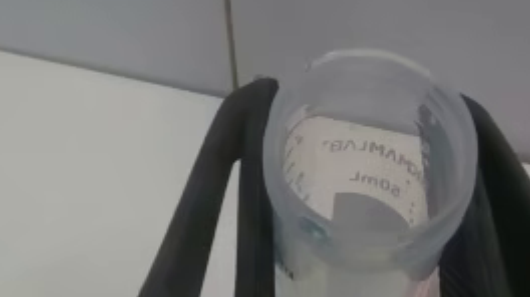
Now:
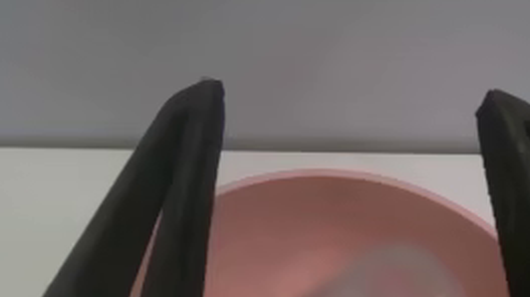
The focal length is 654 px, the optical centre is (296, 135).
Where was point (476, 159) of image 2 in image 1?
out of view
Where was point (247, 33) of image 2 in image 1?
out of view
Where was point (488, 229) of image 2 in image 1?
out of view
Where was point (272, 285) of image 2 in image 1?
out of view
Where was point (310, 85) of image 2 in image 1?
out of view
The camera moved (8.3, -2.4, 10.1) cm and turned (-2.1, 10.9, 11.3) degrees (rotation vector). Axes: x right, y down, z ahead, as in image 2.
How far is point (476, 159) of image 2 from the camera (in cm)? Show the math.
Same point in image 1: out of view, so can't triangulate
Depth by eye ≈ 30.9 cm
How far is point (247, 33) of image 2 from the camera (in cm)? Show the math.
Same point in image 1: out of view, so can't triangulate
Depth by eye ≈ 25.2 cm
